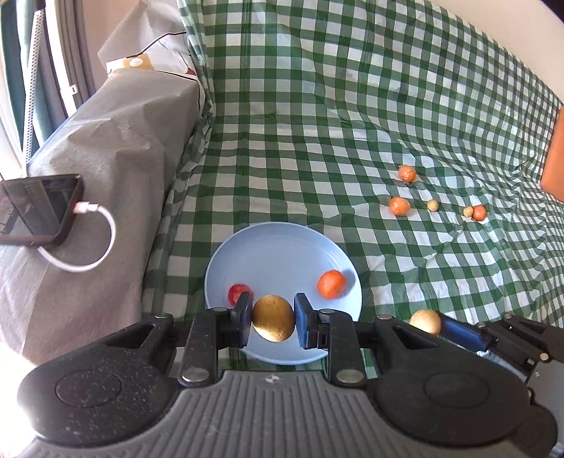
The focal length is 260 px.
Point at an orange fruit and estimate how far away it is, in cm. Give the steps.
Pixel: (331, 284)
Opposite edges: (316, 288), (348, 280)
Apparent size = sqrt((348 - 316)^2 + (288 - 280)^2) = 33 px
Physical size: about 4.2 cm
Distance = focal length * physical size / apparent size = 260 * 4.2 / 33 = 33.1 cm
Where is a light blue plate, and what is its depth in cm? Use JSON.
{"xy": [279, 254], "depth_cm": 36.5}
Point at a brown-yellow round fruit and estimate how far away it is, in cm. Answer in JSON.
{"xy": [273, 318], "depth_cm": 12.4}
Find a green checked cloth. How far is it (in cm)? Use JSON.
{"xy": [353, 106], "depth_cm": 57.0}
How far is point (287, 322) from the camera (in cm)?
12.5
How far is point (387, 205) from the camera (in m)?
0.473
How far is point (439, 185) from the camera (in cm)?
53.9
